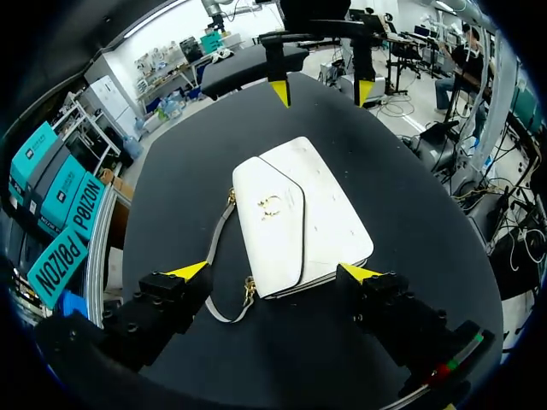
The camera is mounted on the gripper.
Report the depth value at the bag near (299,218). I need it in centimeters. Roughly 20.6 cm.
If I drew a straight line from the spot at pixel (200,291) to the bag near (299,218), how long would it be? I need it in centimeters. Roughly 14.0 cm.
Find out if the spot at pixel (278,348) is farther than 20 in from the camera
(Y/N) N.
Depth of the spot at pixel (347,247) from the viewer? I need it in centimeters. Roughly 17.4 cm.
